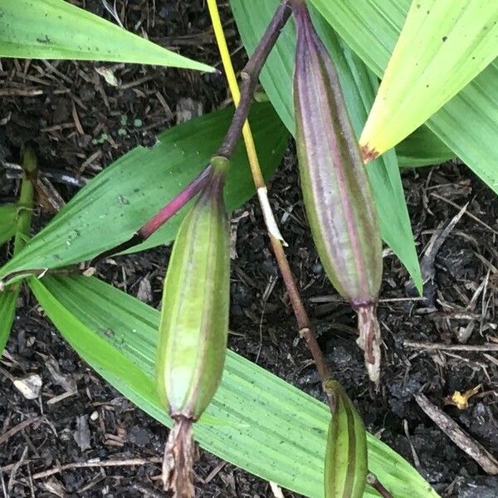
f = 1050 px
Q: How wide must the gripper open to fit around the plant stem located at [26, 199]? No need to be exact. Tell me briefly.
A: My estimate is 3 mm.
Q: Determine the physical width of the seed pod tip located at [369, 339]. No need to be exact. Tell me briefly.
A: The seed pod tip located at [369, 339]: about 4 mm.
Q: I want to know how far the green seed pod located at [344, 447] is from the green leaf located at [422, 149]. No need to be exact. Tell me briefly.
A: Close to 71 mm.
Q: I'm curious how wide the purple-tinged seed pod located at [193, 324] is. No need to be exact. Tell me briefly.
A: The purple-tinged seed pod located at [193, 324]: about 10 mm.
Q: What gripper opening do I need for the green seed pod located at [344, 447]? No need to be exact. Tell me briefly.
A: It measures about 7 mm.
